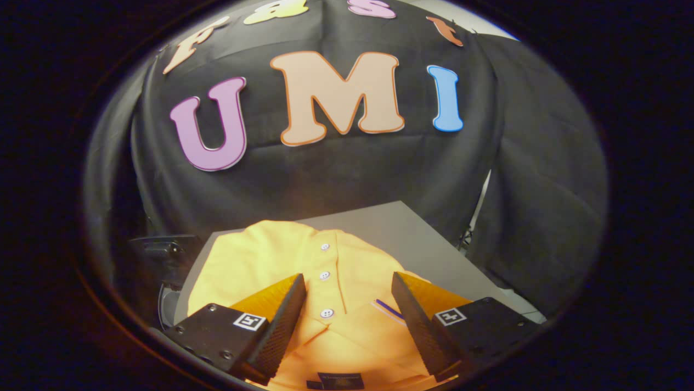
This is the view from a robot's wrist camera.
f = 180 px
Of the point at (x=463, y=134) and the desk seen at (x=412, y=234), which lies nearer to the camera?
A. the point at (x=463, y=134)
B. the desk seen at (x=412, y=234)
B.
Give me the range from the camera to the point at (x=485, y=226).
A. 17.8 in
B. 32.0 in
B.
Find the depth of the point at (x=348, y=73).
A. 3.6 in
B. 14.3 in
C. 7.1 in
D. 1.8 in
B.
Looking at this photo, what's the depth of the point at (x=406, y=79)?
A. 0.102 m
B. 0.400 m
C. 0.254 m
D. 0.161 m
B.
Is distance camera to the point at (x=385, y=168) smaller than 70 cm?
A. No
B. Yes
B.
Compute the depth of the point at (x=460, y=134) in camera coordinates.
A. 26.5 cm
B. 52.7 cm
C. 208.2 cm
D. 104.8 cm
B.
